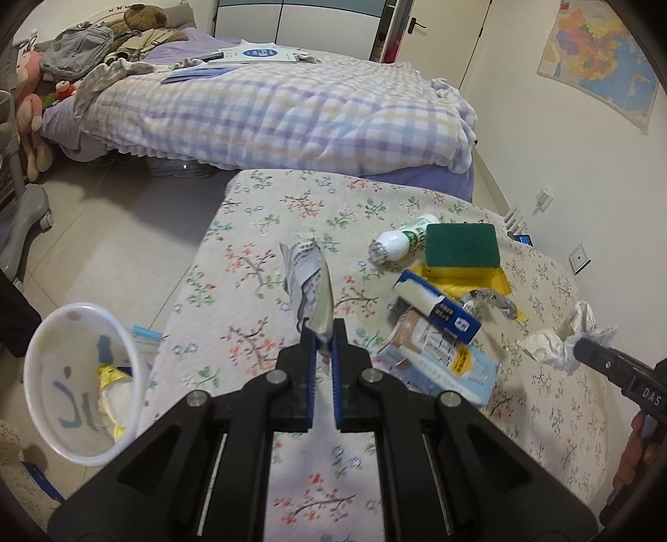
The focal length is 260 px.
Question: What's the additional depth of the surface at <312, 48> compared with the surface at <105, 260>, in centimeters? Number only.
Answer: 109.2

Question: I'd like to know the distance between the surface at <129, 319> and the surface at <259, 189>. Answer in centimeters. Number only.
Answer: 46.2

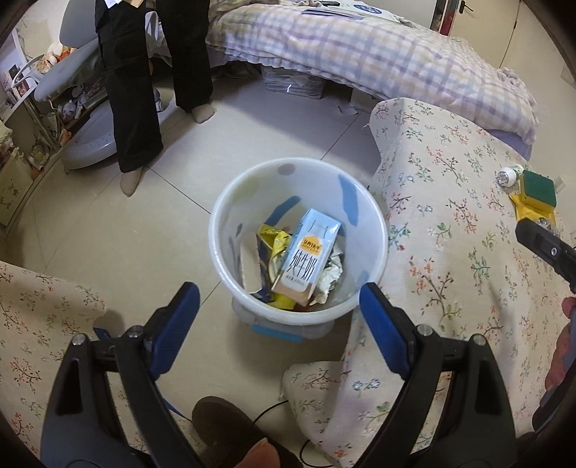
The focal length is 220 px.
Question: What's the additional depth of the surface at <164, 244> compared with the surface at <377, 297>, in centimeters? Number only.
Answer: 43.6

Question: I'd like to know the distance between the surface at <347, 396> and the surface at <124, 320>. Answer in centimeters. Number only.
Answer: 54.7

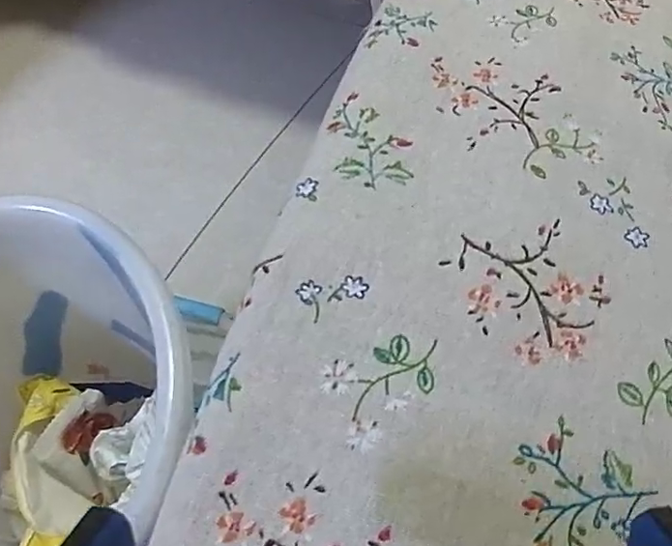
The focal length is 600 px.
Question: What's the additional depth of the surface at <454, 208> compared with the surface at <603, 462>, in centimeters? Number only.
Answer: 5.2

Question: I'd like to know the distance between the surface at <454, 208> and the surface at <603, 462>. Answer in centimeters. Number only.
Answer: 10.2

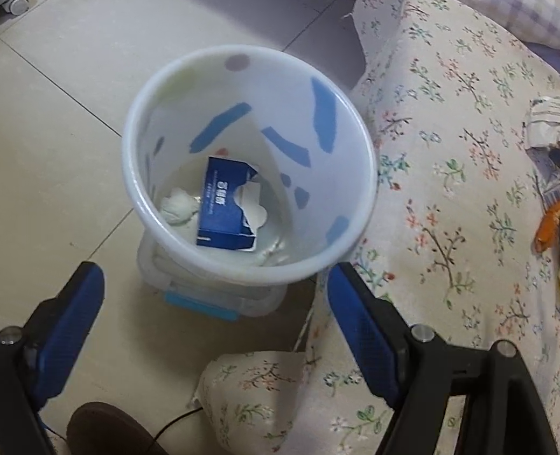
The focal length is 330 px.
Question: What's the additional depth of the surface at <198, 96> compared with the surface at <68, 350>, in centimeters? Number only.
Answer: 19.2

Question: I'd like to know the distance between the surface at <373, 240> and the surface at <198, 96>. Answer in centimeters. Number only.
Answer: 18.6

